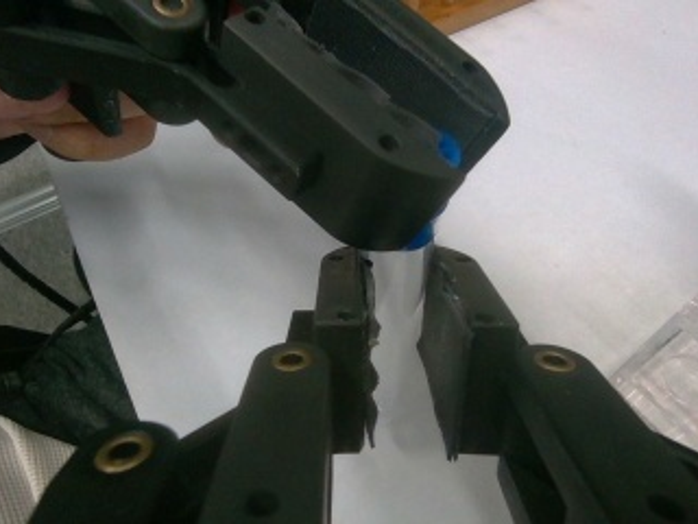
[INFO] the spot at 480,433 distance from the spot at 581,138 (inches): 9.3
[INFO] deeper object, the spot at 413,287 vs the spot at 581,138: spot at 581,138
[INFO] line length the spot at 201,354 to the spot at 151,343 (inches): 1.0
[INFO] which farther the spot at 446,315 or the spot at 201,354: spot at 201,354
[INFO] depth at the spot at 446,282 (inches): 3.6
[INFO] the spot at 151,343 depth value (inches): 8.3
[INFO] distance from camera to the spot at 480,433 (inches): 3.2
